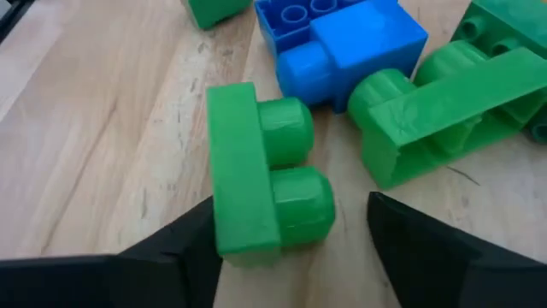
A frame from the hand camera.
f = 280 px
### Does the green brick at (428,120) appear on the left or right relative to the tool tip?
right

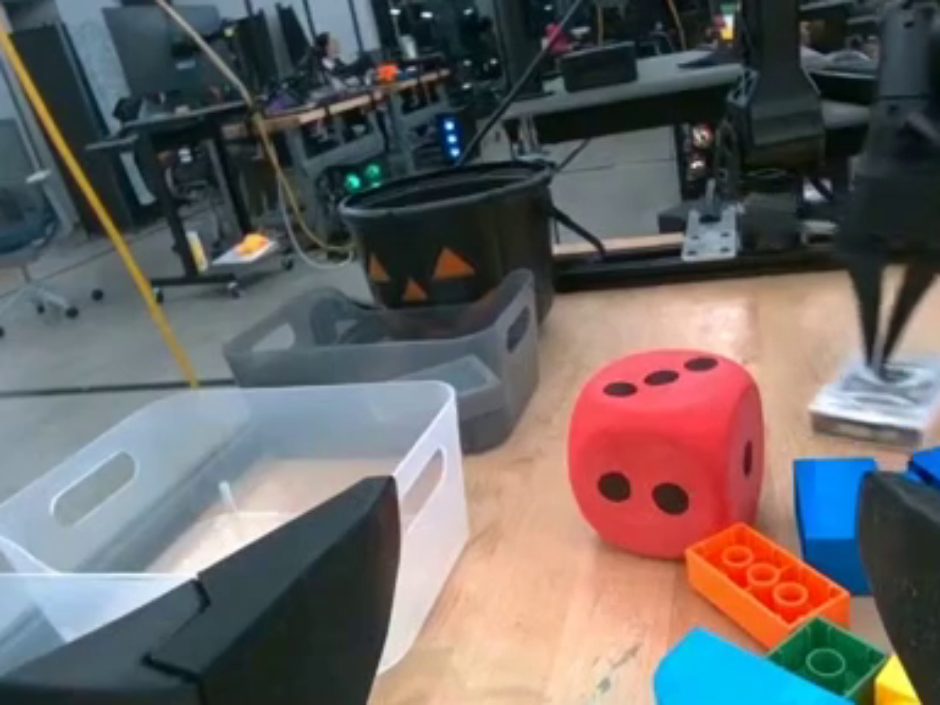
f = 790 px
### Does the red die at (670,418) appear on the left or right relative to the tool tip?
right

